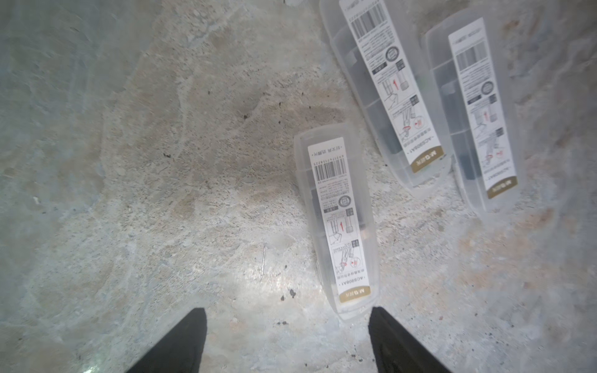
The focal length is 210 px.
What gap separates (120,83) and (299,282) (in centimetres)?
17.5

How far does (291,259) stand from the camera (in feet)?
0.528

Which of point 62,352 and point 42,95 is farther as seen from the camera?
point 62,352

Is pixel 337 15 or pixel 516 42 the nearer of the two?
pixel 337 15

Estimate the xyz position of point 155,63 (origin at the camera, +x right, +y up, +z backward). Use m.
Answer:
(-0.084, 0.077, -0.129)

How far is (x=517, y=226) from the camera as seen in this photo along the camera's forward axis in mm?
177

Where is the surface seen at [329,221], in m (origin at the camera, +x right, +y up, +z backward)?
(0.027, -0.016, -0.142)

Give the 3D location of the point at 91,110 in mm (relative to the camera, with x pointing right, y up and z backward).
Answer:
(-124, 50, -130)

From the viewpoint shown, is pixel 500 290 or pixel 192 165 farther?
pixel 500 290

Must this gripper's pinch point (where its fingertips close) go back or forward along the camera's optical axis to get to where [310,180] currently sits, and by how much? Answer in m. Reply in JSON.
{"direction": "forward", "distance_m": 0.043}

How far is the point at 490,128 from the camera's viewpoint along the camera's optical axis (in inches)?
5.53

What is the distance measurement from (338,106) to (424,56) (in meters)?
0.061

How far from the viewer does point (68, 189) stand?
13.7cm

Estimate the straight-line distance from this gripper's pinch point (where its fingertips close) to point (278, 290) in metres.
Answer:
0.072

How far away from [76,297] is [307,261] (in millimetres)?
168

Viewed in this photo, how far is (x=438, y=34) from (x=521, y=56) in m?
0.080

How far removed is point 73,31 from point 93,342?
19.6cm

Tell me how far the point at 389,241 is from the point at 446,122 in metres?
0.089

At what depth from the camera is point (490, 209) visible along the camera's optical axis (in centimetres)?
15.6

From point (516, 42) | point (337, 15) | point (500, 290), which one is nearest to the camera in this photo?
point (337, 15)

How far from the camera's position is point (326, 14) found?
126 mm

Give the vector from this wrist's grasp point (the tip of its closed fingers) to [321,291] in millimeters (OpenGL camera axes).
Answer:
(26, -22, -73)

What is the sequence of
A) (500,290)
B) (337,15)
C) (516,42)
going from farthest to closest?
(500,290)
(516,42)
(337,15)

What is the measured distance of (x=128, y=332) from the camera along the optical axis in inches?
6.16

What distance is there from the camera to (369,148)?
0.503 feet

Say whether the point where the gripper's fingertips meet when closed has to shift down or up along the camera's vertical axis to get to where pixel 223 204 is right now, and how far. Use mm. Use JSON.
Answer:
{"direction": "up", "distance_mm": 45}

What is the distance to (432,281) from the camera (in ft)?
0.584
